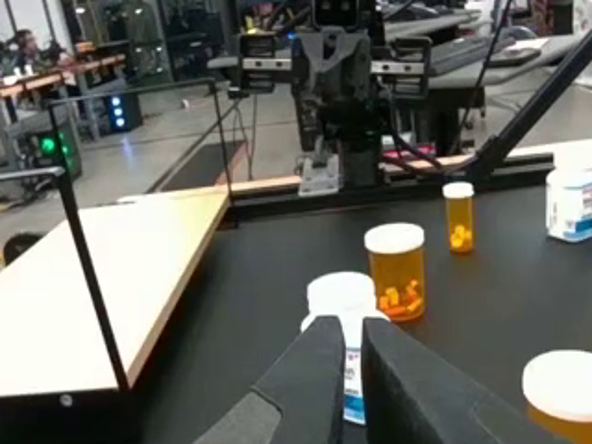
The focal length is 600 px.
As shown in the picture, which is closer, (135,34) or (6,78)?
(6,78)

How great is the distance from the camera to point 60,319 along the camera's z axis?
45.1 centimetres

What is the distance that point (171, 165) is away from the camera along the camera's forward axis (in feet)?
14.998

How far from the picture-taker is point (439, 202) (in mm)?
703

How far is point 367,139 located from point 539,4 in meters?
5.739

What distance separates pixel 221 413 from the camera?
1.271 feet

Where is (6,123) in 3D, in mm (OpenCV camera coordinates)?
(-2221, -756, 4593)

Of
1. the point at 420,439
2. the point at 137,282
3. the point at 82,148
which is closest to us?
the point at 420,439

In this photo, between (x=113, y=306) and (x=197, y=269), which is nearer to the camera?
(x=113, y=306)

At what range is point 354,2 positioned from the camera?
0.558 m

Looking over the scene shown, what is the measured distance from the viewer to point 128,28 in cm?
492.2

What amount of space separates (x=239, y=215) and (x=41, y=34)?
15.901ft

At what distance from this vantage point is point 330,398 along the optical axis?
0.072m

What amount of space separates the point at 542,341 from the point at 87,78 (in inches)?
206.01

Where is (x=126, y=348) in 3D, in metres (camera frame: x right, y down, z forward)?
(-0.112, 0.084, 0.392)

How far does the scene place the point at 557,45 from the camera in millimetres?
1396

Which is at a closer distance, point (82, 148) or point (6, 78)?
point (6, 78)

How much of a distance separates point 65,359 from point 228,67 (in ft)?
1.061

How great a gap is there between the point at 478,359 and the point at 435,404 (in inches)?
14.07

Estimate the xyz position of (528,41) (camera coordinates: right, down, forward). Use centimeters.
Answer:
(57.7, -44.7, 150.6)

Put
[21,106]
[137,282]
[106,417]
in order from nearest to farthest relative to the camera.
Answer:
[106,417]
[137,282]
[21,106]

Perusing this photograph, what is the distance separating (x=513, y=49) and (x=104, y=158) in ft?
14.007

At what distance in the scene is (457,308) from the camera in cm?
47.2
